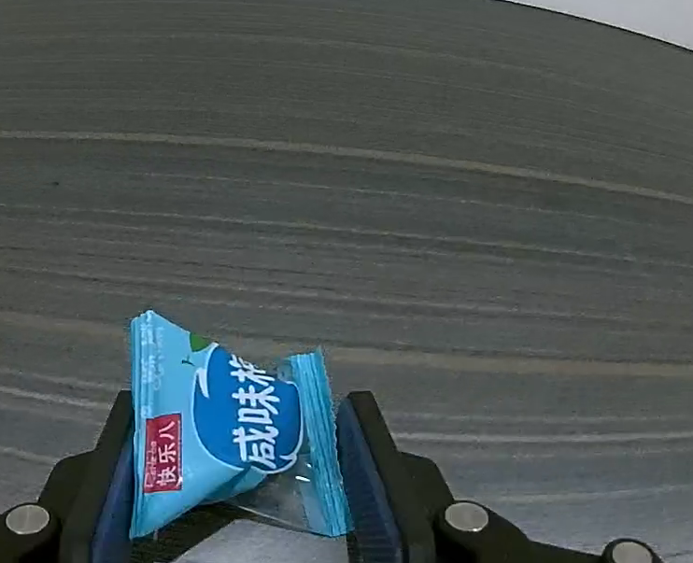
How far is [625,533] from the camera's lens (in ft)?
0.409

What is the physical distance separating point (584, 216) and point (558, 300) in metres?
0.042

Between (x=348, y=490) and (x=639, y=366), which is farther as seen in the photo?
(x=639, y=366)

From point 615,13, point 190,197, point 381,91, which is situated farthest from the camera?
point 615,13

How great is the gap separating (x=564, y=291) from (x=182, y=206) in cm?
11.9

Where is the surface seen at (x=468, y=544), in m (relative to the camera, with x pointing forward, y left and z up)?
(0.071, -0.018, -0.035)

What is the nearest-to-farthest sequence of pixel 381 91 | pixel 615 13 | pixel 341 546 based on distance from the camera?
pixel 341 546, pixel 381 91, pixel 615 13

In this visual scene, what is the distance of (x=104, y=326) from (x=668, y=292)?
0.579 feet

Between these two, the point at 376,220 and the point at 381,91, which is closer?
the point at 376,220

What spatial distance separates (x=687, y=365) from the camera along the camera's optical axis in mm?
158

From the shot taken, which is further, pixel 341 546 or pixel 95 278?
pixel 95 278

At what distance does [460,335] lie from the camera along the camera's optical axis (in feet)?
0.504

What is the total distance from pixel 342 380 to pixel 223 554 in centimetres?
5.1

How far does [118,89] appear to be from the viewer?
0.200 metres

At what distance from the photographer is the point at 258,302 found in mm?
151

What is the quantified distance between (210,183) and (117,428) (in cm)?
10.4

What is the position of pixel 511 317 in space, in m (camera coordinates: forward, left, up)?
(0.159, -0.047, -0.010)

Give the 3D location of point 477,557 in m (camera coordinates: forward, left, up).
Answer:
(0.068, -0.018, -0.036)

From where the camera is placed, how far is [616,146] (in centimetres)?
22.1

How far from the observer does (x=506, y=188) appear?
193 mm

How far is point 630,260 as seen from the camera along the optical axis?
18.1cm

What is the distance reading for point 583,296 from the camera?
168 mm

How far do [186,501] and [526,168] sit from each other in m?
0.166
